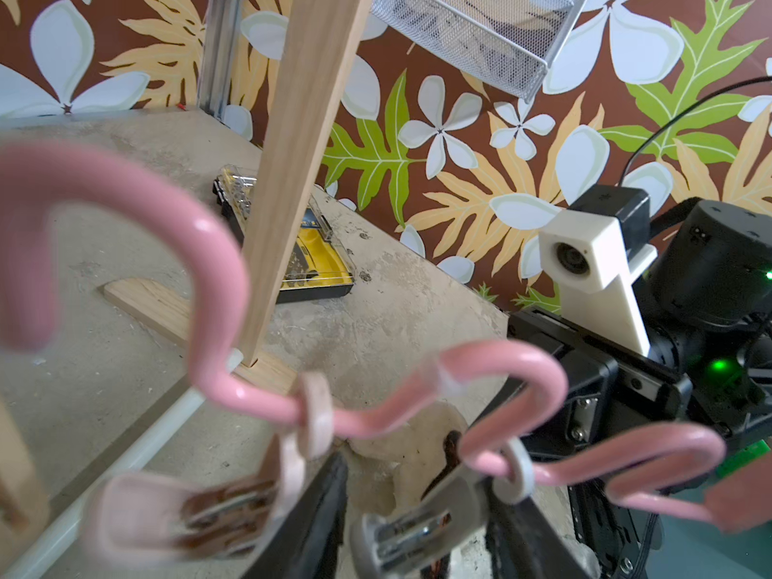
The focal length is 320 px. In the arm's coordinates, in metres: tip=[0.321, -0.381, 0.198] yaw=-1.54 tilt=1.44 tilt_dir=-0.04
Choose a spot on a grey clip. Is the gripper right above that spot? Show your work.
Grey clip: pixel (409, 526)
Spot straight below the gripper: (418, 467)
Error right in the image ≈ 0.000 m
Error up in the image ≈ -0.013 m
Image right, in the arm's axes = (cos(yaw), sin(yaw)) = (cos(-1.54), sin(-1.54)) = (0.031, -1.000)
Image up, in the arm's axes = (-sin(yaw), cos(yaw)) = (1.000, 0.031)
Move = error right · image right + error up · image up = 0.000 · (0.031, -1.000) + (-0.013) · (1.000, 0.031) = (-0.013, 0.000) m
Goal = tip + move = (0.321, -0.381) + (-0.013, 0.000) = (0.308, -0.381) m
Distance to move = √((-0.013)² + 0.000²) = 0.013 m
Lined up (within 0.02 m)? 0.013 < 0.02, so yes
